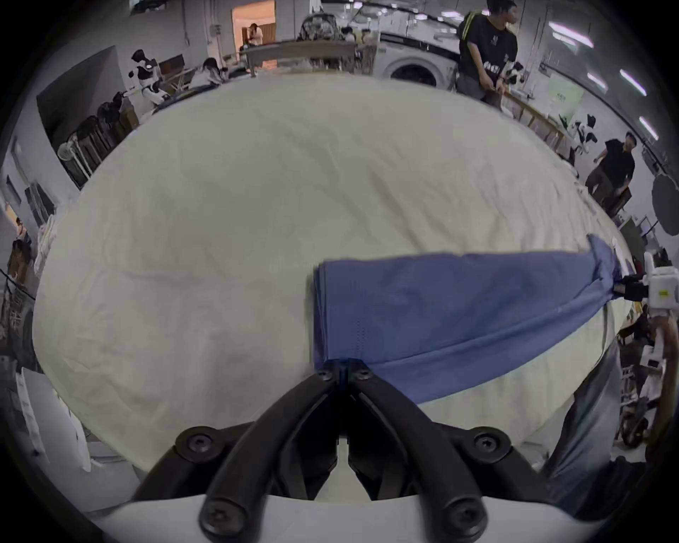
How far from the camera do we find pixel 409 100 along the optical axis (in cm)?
31.0
